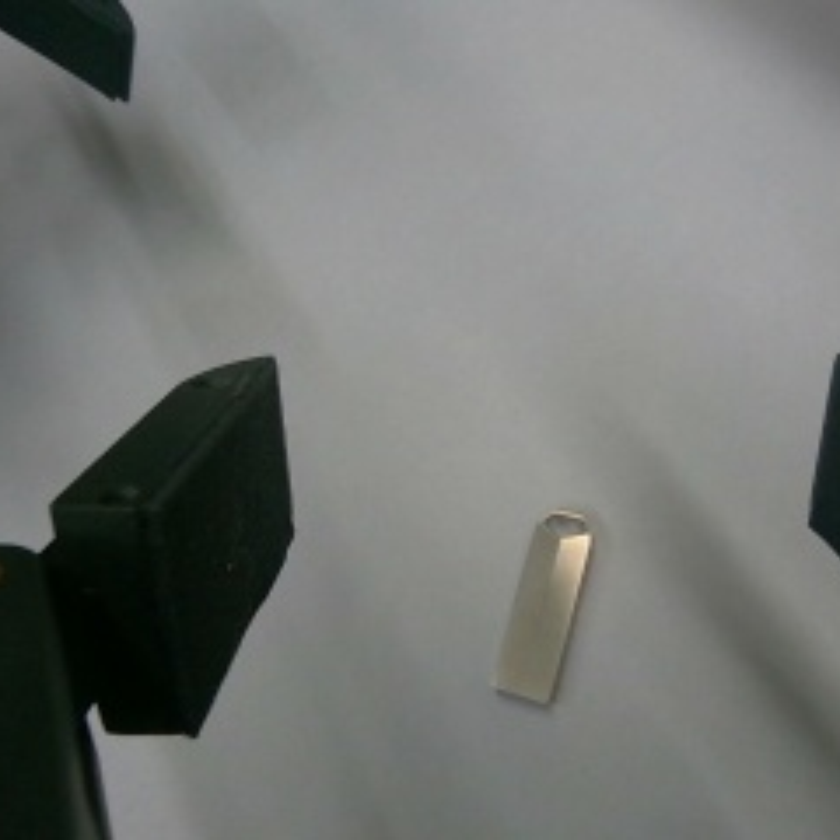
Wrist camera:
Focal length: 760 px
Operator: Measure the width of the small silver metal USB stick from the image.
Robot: 0.012 metres
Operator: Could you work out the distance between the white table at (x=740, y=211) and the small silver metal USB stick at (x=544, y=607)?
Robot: 0.102 metres
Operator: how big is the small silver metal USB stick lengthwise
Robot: 0.039 metres
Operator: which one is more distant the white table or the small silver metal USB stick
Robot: the white table
